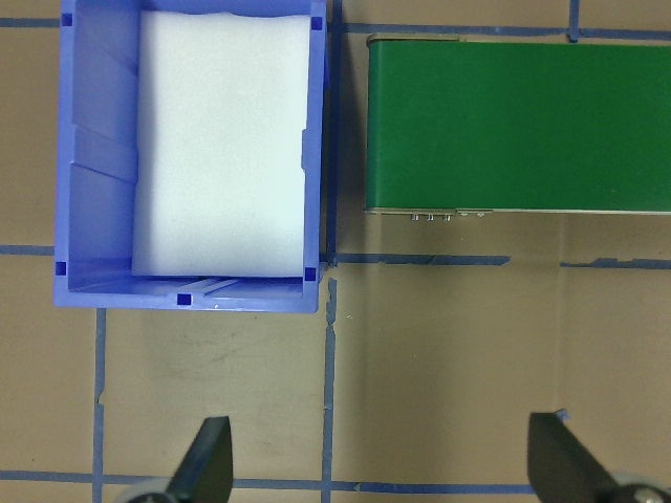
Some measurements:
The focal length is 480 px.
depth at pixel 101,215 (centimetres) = 42.3
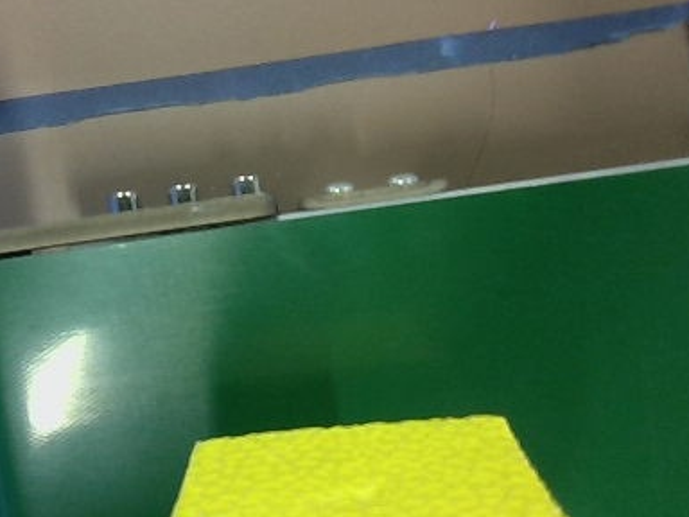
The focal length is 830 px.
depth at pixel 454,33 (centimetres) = 25.1
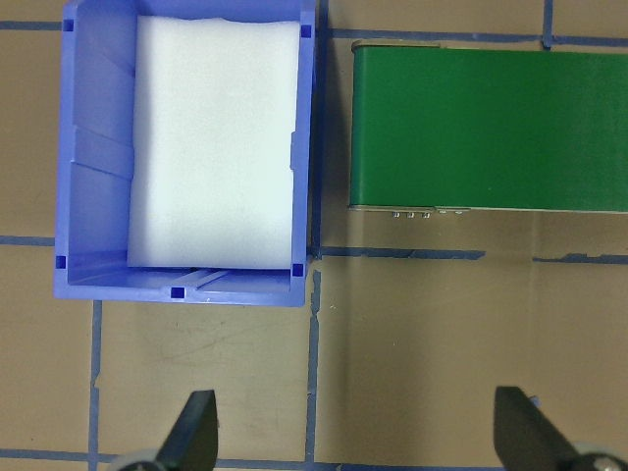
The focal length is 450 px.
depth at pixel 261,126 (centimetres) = 47.4
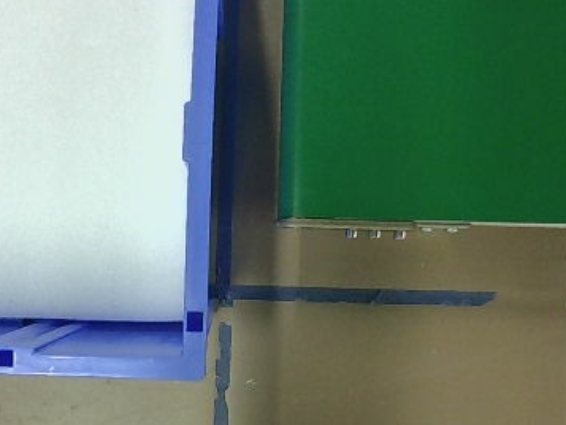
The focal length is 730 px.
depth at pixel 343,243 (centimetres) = 50.4
